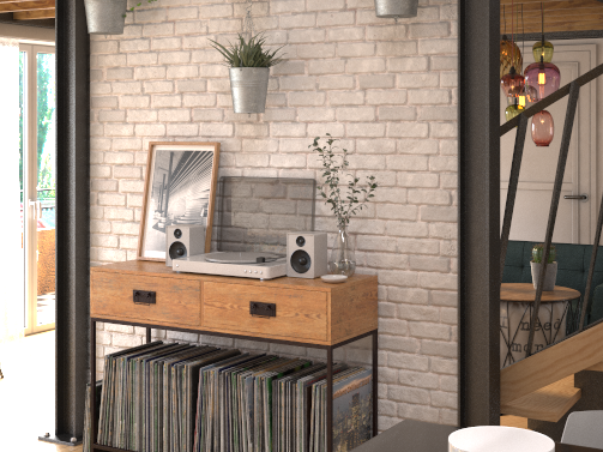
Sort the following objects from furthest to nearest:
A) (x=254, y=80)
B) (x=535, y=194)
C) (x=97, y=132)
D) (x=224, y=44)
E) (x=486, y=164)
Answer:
(x=535, y=194), (x=97, y=132), (x=224, y=44), (x=254, y=80), (x=486, y=164)

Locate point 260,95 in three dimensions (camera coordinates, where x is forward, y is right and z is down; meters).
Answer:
(4.70, -0.18, -0.58)

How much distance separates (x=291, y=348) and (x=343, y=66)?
1.32 metres

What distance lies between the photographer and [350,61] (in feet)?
15.4

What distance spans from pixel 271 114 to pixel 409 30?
2.58 ft

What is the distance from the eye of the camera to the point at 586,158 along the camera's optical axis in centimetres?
890

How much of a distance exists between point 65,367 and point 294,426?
65.7 inches

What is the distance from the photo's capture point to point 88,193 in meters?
5.51

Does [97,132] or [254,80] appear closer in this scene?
[254,80]

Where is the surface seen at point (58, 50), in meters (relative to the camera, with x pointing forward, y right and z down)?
(5.43, -1.26, -0.90)

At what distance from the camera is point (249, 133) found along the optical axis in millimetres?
4979

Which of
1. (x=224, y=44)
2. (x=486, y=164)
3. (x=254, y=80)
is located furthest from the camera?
(x=224, y=44)

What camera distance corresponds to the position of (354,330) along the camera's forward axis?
14.8 feet

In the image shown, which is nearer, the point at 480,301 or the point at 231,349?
the point at 480,301

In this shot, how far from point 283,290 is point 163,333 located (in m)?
1.13

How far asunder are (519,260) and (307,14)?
359cm

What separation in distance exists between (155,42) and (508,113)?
7.98 feet

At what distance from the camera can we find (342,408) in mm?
4478

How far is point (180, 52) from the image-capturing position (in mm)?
5143

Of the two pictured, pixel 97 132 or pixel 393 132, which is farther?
pixel 97 132

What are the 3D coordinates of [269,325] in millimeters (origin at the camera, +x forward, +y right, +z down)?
(4463, -135, 409)

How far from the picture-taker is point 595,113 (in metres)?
8.83

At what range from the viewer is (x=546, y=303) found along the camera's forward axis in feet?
20.6
